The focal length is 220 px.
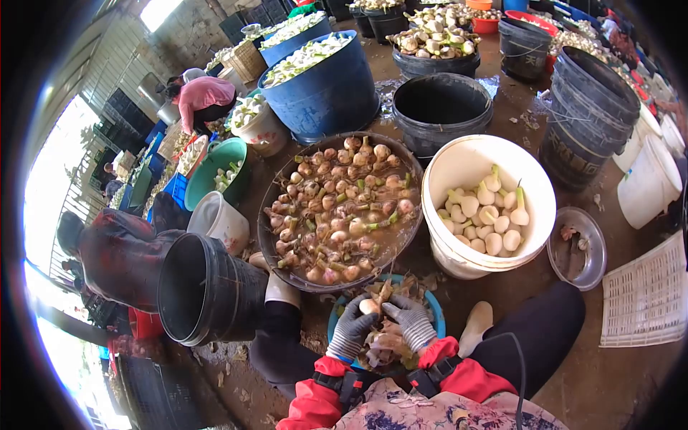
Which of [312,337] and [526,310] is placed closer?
[526,310]

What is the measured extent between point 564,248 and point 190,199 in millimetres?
2108

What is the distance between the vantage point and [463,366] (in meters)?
0.311

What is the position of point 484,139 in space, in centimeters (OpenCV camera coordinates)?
(29.9, -20.2, 46.8)

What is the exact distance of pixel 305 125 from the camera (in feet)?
3.291

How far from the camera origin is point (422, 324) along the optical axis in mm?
387

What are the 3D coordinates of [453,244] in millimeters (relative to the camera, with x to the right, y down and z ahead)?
(170, 45, 401)

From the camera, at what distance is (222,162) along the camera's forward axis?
4.383 ft

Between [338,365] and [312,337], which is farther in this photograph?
[312,337]

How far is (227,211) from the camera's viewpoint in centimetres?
87.4

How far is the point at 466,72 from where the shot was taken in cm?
63.7

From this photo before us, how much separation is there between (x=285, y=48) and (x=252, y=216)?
3.801 ft

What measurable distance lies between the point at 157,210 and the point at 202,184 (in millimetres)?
534

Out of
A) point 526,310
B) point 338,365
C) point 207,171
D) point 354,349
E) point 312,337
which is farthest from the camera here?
point 207,171

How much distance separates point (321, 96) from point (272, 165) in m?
0.710

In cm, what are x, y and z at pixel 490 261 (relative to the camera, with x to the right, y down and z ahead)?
(23.9, 7.7, 36.8)

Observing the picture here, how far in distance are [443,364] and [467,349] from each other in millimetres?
202

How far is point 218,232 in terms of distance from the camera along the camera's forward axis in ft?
2.723

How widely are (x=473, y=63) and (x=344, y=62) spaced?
53.6 centimetres

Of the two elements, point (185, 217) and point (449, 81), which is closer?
point (449, 81)

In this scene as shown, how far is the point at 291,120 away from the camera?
0.977 metres

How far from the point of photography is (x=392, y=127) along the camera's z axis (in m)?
1.060

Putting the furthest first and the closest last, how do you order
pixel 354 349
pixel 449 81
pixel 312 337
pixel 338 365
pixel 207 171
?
pixel 207 171 → pixel 312 337 → pixel 449 81 → pixel 354 349 → pixel 338 365
